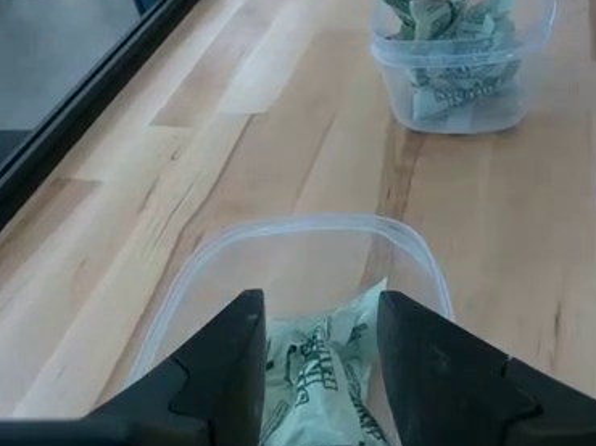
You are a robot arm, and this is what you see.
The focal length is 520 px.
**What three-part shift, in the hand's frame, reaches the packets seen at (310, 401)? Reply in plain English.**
To get to the packets seen at (310, 401): 0.0 centimeters left, 4.6 centimeters down and 2.9 centimeters forward.

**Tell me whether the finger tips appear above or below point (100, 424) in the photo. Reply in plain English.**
The finger tips appear above point (100, 424) in the photo.

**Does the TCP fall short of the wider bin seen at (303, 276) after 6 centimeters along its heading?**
Yes

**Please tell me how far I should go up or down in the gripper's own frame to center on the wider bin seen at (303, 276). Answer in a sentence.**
The TCP, moving up or down in the gripper frame to center on the wider bin seen at (303, 276), needs to go 4.7 centimeters down.

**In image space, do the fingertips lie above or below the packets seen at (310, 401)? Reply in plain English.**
In the image, the fingertips are above the packets seen at (310, 401).

